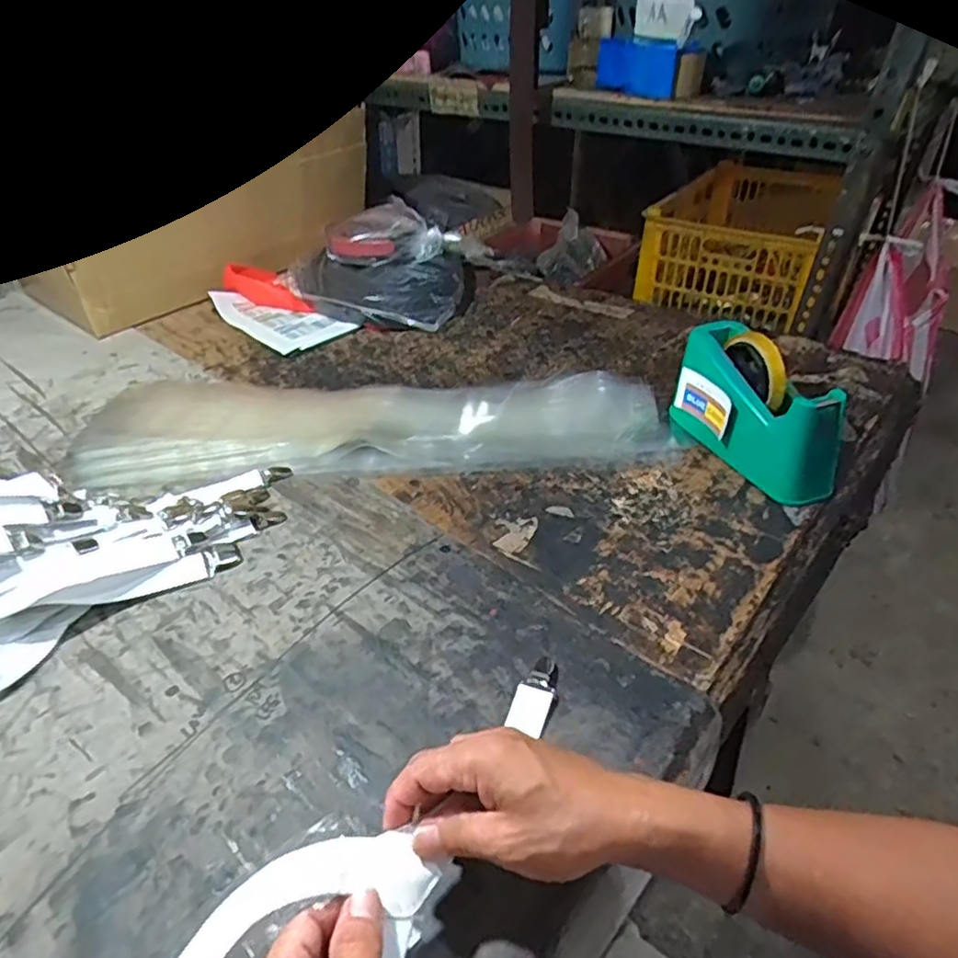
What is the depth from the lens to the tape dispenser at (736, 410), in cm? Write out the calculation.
Edges: (682, 356), (838, 465)
Physical span parallel to the image plane ≈ 19.4 cm
Span in pixels = √((838 − 682)² + (465 − 356)²) = 190 px
Focal length ≈ 660 px
Distance = focal length × physical span ÷ span in pixels = 660 × 19.4 ÷ 190 = 67.4 cm
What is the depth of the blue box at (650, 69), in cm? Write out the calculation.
Edges: (596, 64), (702, 75)
Physical span parallel to the image plane ≈ 13.9 cm
Span in pixels = √((702 − 596)² + (75 − 64)²) = 107 px
Distance = focal length × physical span ÷ span in pixels = 660 × 13.9 ÷ 107 = 85.7 cm
